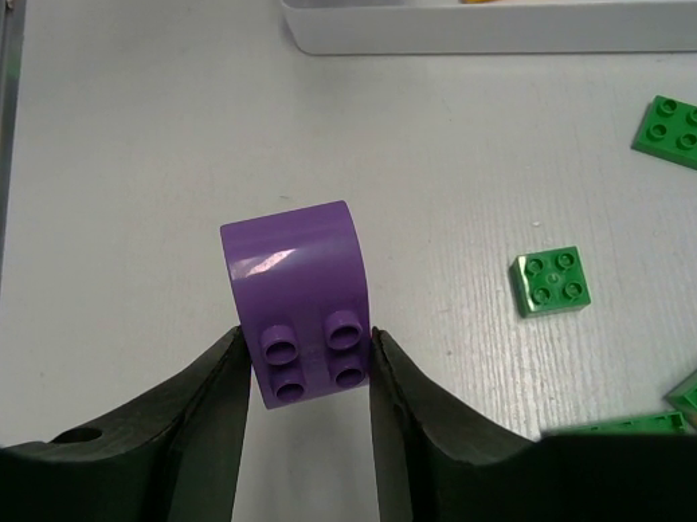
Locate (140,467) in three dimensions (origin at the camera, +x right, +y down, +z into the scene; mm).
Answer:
(-24, 24, 59)

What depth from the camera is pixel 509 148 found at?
0.32 m

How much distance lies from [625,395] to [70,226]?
1.171 feet

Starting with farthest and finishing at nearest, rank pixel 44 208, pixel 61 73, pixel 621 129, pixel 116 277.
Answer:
pixel 61 73
pixel 44 208
pixel 116 277
pixel 621 129

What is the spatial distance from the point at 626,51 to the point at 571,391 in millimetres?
207

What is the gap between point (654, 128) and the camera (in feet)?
0.99

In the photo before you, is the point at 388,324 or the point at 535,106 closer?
the point at 388,324

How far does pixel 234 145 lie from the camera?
35.1 cm

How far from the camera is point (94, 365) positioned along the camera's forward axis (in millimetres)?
323

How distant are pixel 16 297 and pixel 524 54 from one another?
36.8 centimetres

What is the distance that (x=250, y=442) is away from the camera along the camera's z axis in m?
0.30

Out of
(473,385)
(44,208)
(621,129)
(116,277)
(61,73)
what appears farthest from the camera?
(61,73)

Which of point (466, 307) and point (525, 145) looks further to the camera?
point (525, 145)

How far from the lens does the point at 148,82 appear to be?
0.38 metres

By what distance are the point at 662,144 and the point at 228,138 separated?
0.26 m

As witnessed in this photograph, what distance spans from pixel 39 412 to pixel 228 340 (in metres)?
0.26

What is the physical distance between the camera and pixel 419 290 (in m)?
0.31

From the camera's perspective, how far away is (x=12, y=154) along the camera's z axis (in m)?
0.38

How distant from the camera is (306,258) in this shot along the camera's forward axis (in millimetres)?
121

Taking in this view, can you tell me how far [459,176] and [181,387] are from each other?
25.6 centimetres

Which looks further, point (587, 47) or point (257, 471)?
point (587, 47)

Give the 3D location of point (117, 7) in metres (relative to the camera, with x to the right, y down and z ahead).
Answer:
(-0.176, -0.193, 0.401)

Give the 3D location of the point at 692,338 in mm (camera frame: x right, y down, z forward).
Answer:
(180, 41, 277)
